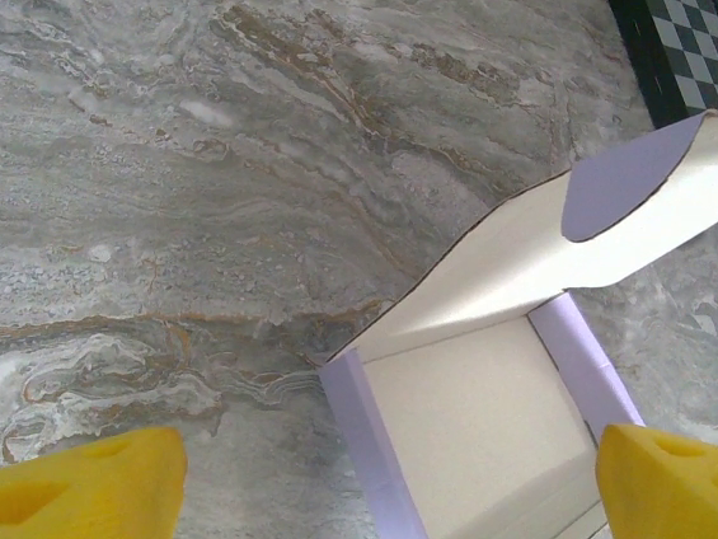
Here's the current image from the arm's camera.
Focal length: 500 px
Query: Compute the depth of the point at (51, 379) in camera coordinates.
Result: Roughly 25.2 cm from the viewpoint.
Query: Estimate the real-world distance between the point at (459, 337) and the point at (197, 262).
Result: Roughly 17.6 cm in a straight line.
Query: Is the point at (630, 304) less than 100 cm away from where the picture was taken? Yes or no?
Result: yes
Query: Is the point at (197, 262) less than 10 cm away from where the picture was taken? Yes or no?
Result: no
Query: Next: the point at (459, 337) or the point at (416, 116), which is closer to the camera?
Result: The point at (459, 337), by the look of it.
